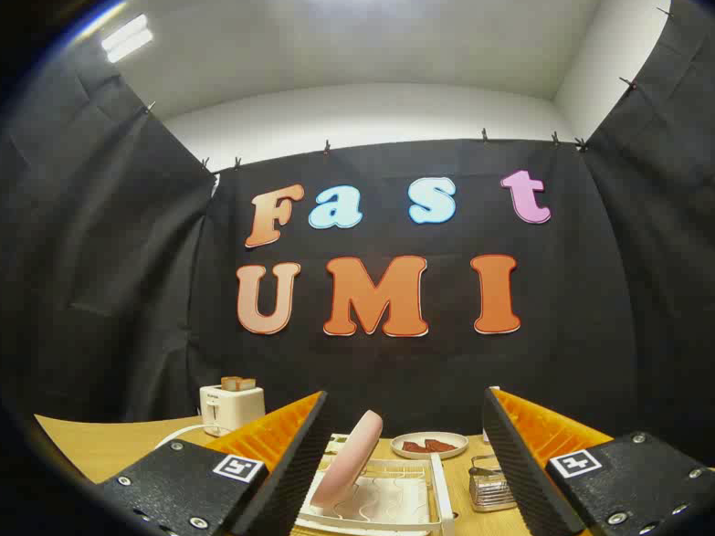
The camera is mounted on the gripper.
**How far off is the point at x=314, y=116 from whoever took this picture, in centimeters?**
About 178 cm.

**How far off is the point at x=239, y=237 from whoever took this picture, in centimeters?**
About 124 cm.

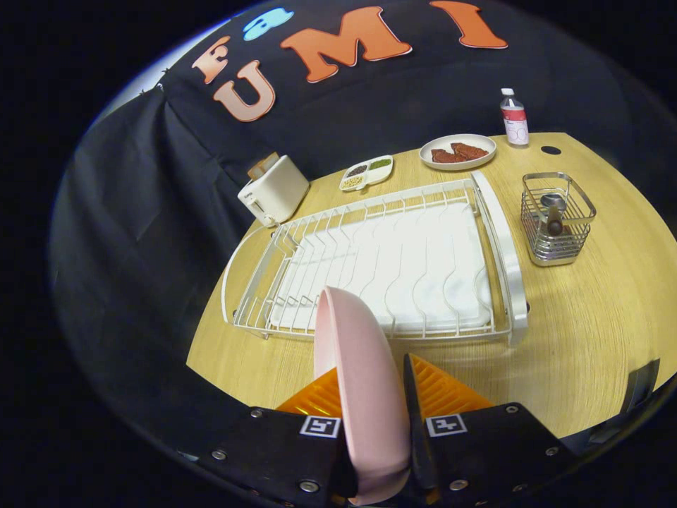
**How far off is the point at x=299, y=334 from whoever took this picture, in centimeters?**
About 30 cm.

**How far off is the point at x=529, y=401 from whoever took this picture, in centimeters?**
About 12 cm.

